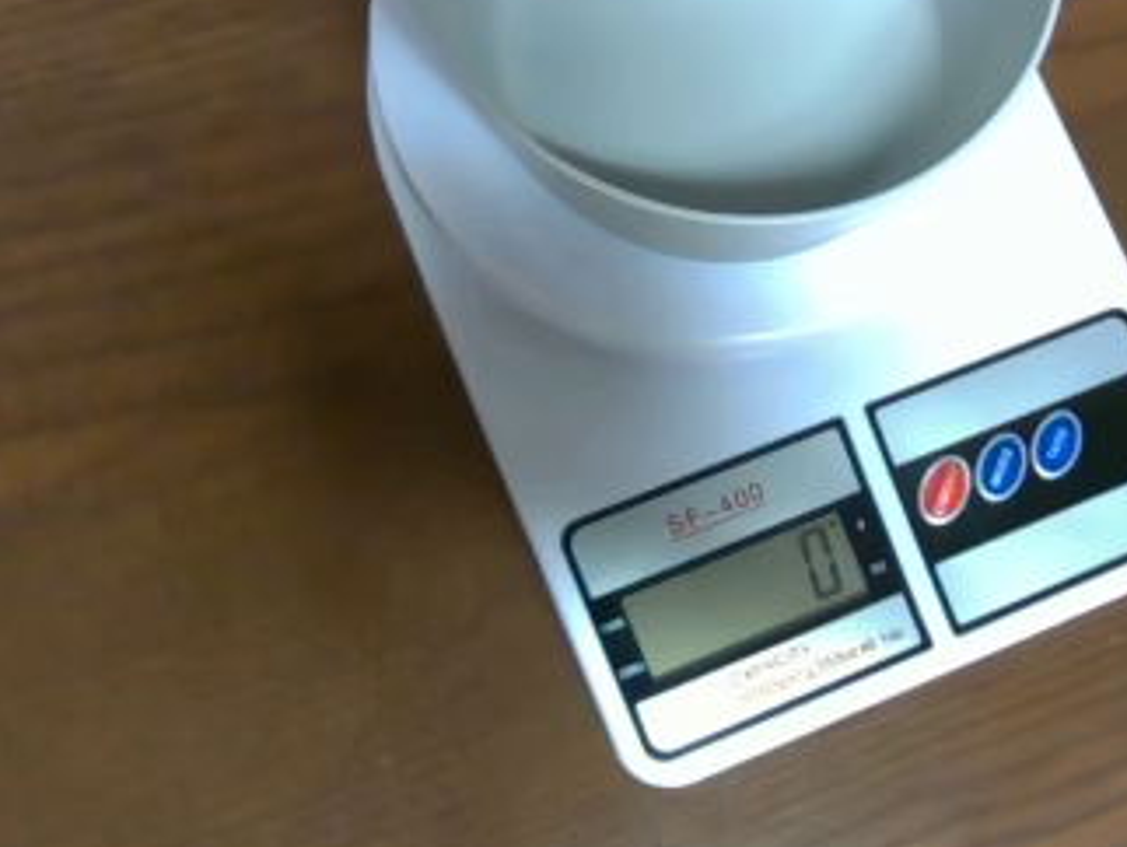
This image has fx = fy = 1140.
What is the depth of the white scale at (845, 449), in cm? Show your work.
True span ~ 14.9 cm
Opposite edges: (473, 396), (1074, 153)
Span in pixels = sqrt((1074 - 473)**2 + (396 - 153)**2) = 648 px
Depth = focal length * true span / span in pixels = 1140 * 14.9 / 648 = 26.2 cm
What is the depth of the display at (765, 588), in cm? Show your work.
True span ~ 5.1 cm
Opposite edges: (638, 637), (854, 554)
Span in pixels = sqrt((854 - 638)**2 + (637 - 554)**2) = 231 px
Depth = focal length * true span / span in pixels = 1140 * 5.1 / 231 = 25.2 cm
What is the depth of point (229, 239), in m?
0.27
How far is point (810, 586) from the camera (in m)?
0.25
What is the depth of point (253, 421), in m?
0.26
